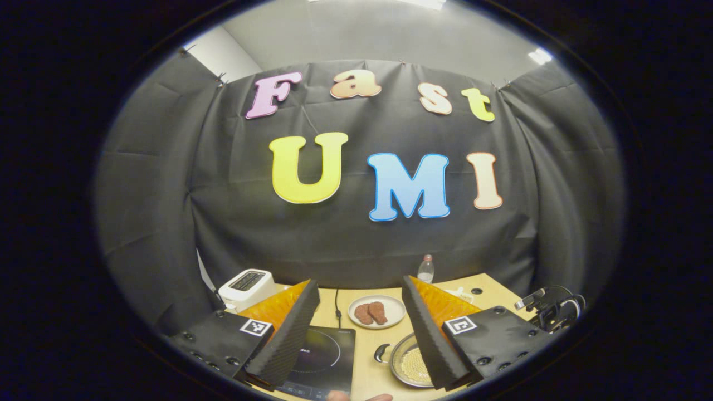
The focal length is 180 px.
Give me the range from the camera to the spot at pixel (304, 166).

0.698 m

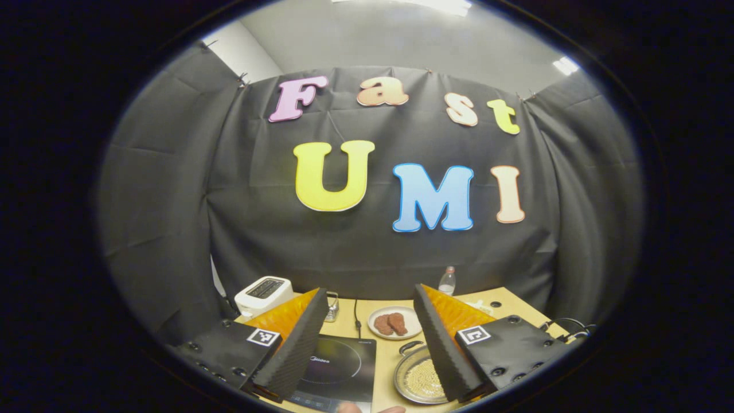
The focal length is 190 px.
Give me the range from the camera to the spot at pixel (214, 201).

0.722 m

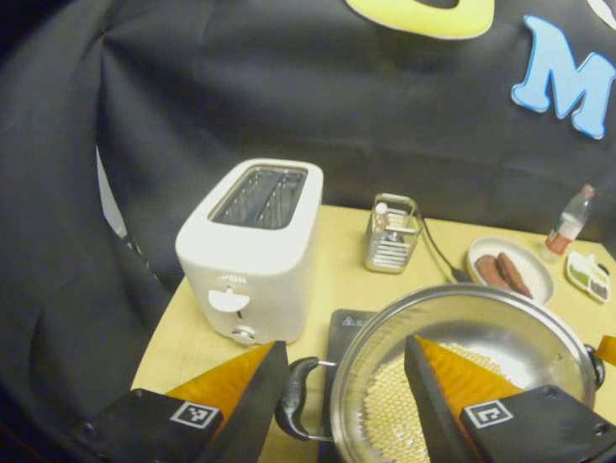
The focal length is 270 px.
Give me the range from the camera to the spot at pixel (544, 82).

0.324 m

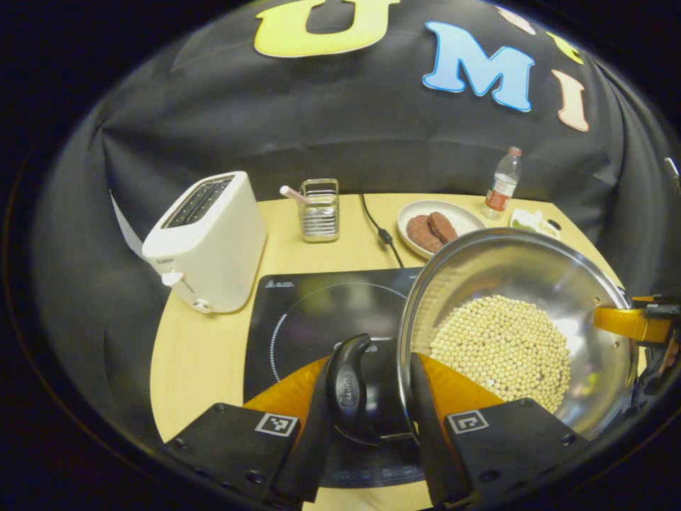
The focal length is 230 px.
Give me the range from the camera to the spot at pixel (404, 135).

0.475 m

